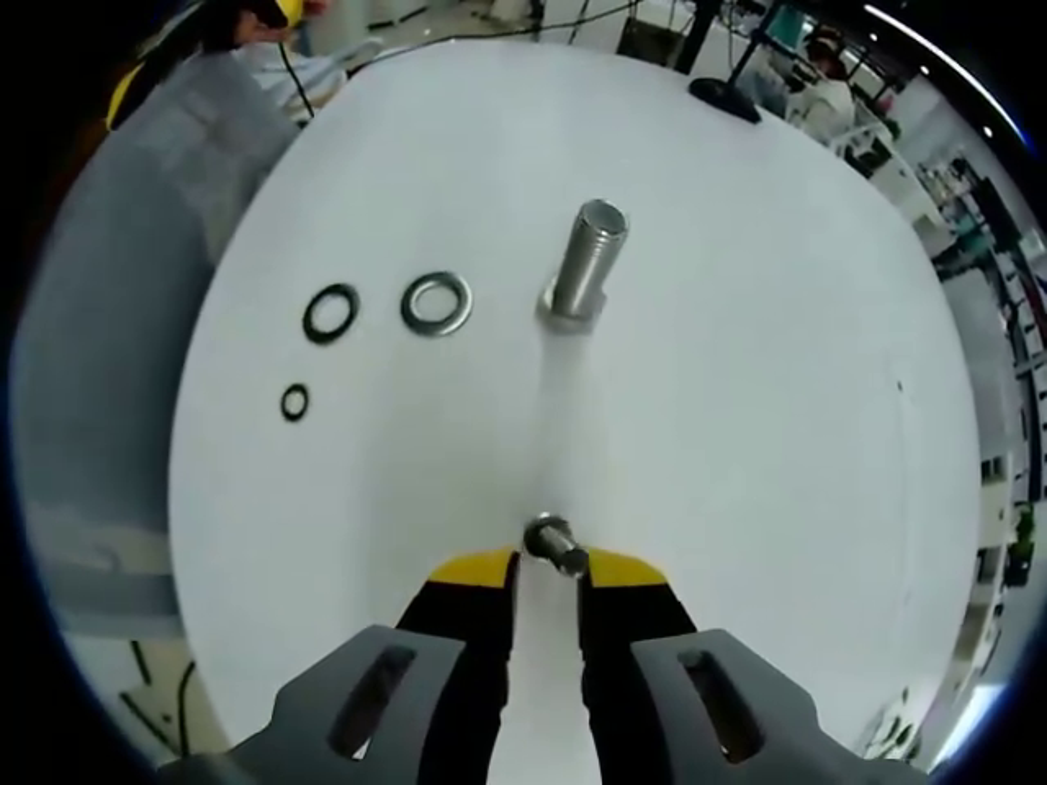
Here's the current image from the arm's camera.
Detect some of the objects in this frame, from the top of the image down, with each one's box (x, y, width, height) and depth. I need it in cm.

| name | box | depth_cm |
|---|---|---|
| large silver bolt | [538, 200, 90, 134] | 14.5 |
| metal washer | [401, 271, 72, 66] | 16.4 |
| black rubber ring | [303, 283, 57, 62] | 15.0 |

